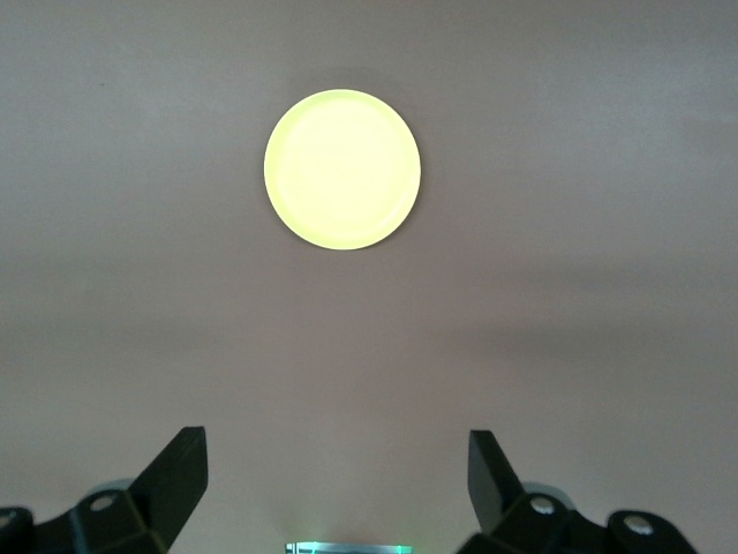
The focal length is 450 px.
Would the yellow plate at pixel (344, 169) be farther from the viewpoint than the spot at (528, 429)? no
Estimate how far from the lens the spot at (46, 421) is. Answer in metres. 0.638 m
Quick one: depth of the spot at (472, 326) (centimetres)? 59.0 cm
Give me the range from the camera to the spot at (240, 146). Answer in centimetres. 54.0 cm
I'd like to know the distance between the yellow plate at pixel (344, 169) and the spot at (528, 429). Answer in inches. 17.2 in
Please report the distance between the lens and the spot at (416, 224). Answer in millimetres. 559 mm
